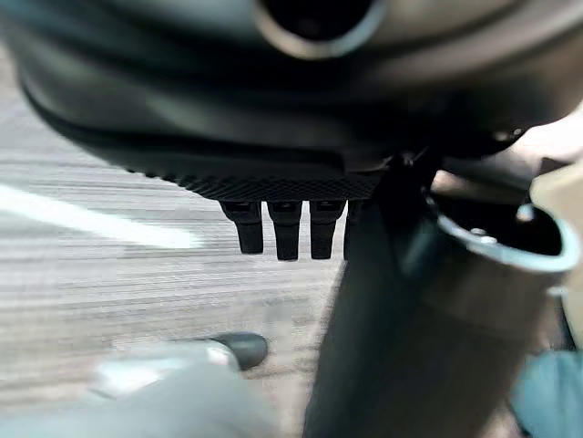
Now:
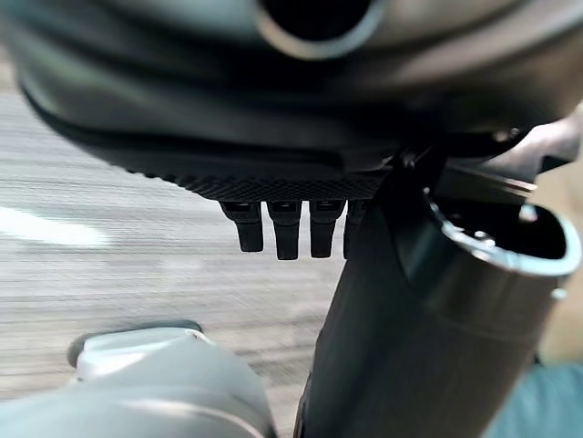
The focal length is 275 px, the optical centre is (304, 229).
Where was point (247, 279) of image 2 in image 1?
[334, 274]
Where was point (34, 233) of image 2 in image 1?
[146, 241]
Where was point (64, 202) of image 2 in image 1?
[169, 210]
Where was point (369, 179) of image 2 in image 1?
on the gripper
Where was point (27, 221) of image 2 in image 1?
[139, 230]
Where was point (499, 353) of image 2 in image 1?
on the gripper
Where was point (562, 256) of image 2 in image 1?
on the gripper
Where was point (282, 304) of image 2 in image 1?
hidden
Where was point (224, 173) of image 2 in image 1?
on the gripper
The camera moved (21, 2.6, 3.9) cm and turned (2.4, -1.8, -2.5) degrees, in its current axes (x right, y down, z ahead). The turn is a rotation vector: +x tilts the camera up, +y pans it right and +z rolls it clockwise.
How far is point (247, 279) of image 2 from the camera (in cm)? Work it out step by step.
In image 1: (334, 274)
Lens distortion: small
Without the rotation = (334, 274) rotated by (-2.4, 1.8, 2.5) degrees = (341, 288)
Disparity in x = 341 - 247 = 94 px
Pixels from centre = 341 - 304 = 37 px
Depth = (focal length · move right - pixels from centre · move ahead) / disparity = (275 · 21 - 37 · 3.9) / 94 = (5775 - 144.3) / 94 = 5630.7 / 94 = 59.9 cm
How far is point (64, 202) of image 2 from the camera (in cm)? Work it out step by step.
In image 1: (169, 210)
Lens distortion: small
Without the rotation = (169, 210) rotated by (-2.4, 1.8, 2.5) degrees = (181, 216)
Disparity in x = 181 - 64 = 117 px
Pixels from centre = 181 - 304 = -123 px
Depth = (focal length · move right - pixels from centre · move ahead) / disparity = (275 · 21 - (-123) · 3.9) / 117 = (5775 - (-479.7)) / 117 = 6254.7 / 117 = 53.5 cm
